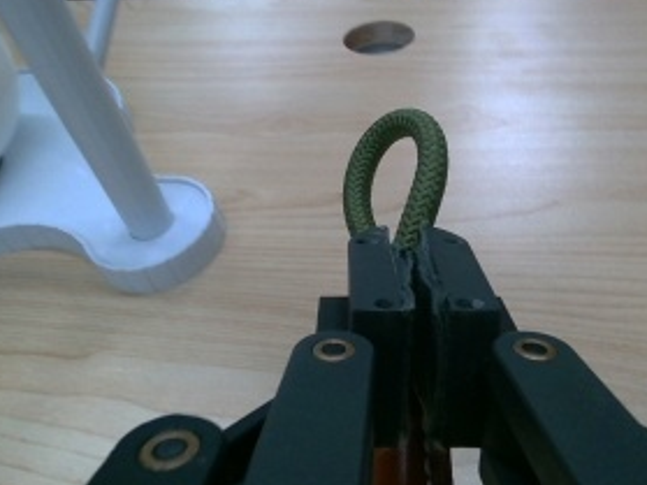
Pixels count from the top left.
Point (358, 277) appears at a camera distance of 0.089 m.
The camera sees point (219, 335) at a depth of 0.199 m.
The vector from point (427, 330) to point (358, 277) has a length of 0.015 m.
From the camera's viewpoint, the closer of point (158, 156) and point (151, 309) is point (151, 309).
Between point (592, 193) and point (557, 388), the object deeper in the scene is point (592, 193).
